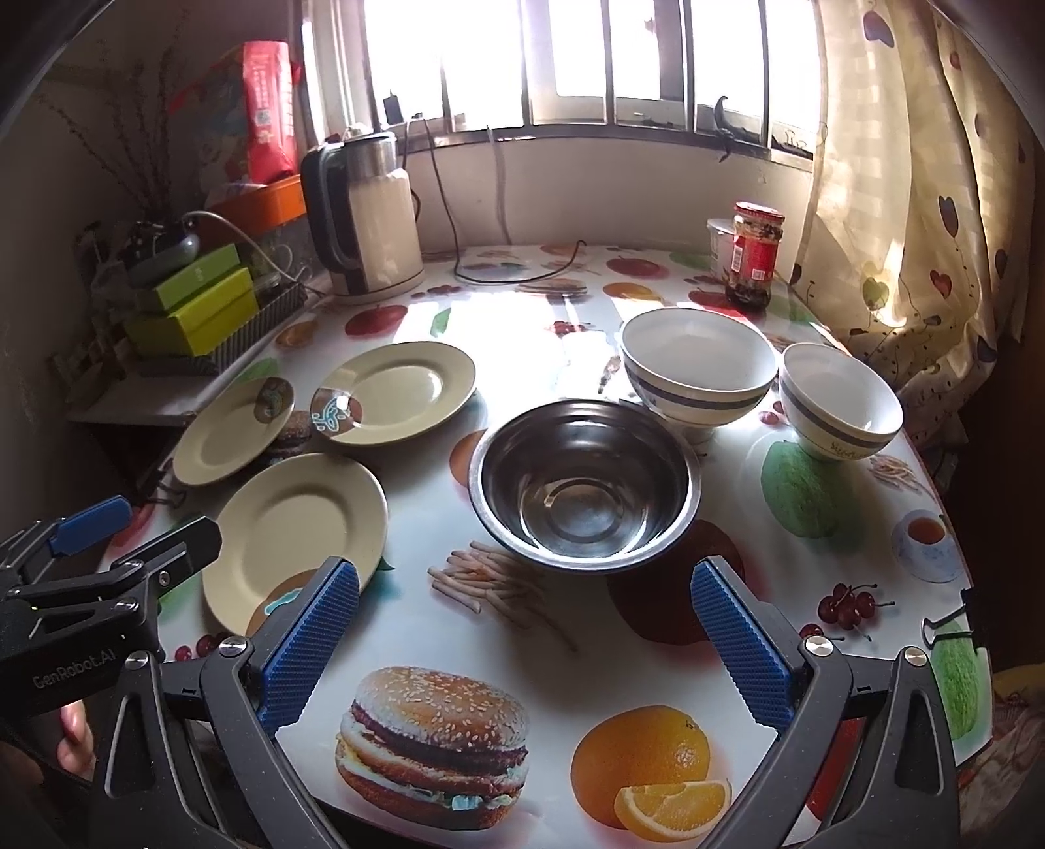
> Return the name of the smaller real object: the red-lidded jar or the electric kettle.
The red-lidded jar
> To get the steel bowl near <575, 484> over to the electric kettle, would it have to move closer to the camera or farther from the camera?
Farther
> To get the white bowl near <861, 405> over to the electric kettle, would it have to go right or left in the image?
Left
> To place the steel bowl near <575, 484> at the white bowl near <861, 405>, which direction across the image would it travel, left or right?
Right
